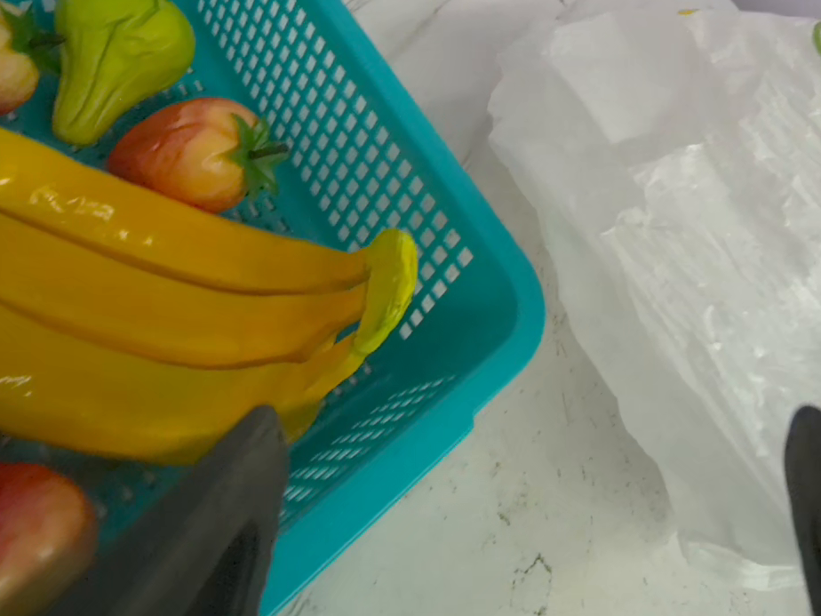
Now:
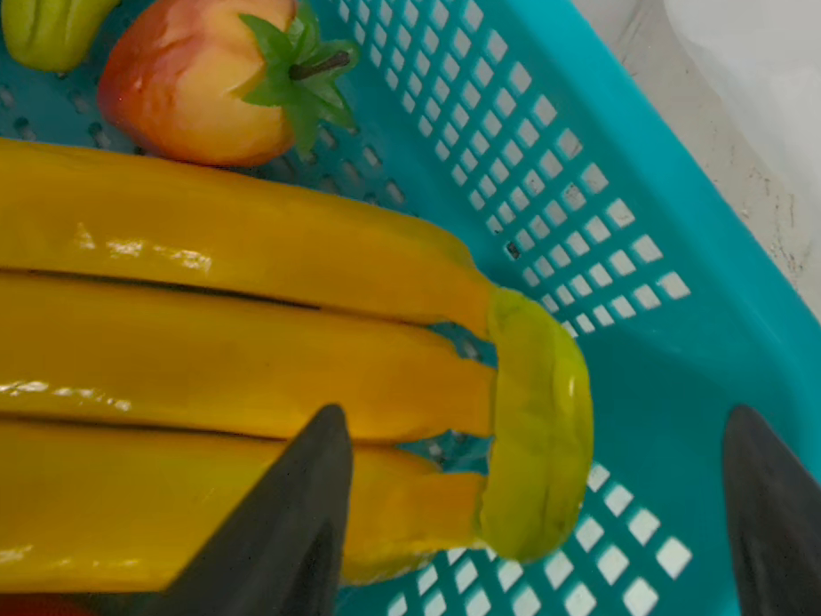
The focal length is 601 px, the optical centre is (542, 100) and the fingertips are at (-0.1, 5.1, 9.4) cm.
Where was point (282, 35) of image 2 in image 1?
[250, 130]
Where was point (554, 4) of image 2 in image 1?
[419, 120]
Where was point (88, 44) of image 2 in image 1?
[105, 130]
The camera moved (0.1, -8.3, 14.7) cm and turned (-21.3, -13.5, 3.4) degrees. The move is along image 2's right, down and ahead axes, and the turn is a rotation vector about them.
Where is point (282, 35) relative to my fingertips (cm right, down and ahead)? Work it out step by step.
Same point in image 1: (250, 130)
Lens distortion: small
With the camera's turn undone = (250, 130) rotated by (21.3, 13.5, -3.4) degrees = (398, -81)
Parallax in x = 398 - 282 = 116 px
Pixels from centre = 398 - 542 = -144 px
Depth = (focal length * move right - pixels from centre * move ahead) / parallax = (601 * 0.1 - (-144) * 14.7) / 116 = (60.1 - (-2116.8)) / 116 = 2176.9 / 116 = 18.8 cm
Right of the camera = (x - centre x) * depth / focal length = (282 - 542) * 18.8 / 601 = -8.1 cm
Down from the camera = (y - centre y) * depth / focal length = (35 - 100) * 18.8 / 601 = -2.0 cm
From the fingertips = (right, down, depth) - fingertips = (-8.1, -2.0, 18.8) - (-0.1, 5.1, 9.4) = (-8.0, -7.1, 9.4) cm
If I closed now, would that point be between the fingertips? no
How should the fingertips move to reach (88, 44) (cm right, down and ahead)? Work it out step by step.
Same point in image 1: (105, 130)
Lens distortion: small
With the camera's turn undone = (105, 130) rotated by (21.3, 13.5, -3.4) degrees = (277, -70)
Parallax in x = 277 - 88 = 189 px
Pixels from centre = 277 - 542 = -265 px
Depth = (focal length * move right - pixels from centre * move ahead) / parallax = (601 * 0.1 - (-265) * 14.7) / 189 = (60.1 - (-3895.5)) / 189 = 3955.6 / 189 = 20.9 cm
Right of the camera = (x - centre x) * depth / focal length = (88 - 542) * 20.9 / 601 = -15.8 cm
Down from the camera = (y - centre y) * depth / focal length = (44 - 100) * 20.9 / 601 = -1.9 cm
From the fingertips = (right, down, depth) - fingertips = (-15.8, -1.9, 20.9) - (-0.1, 5.1, 9.4) = (-15.7, -7.0, 11.5) cm
If I closed now, would that point be between the fingertips? no
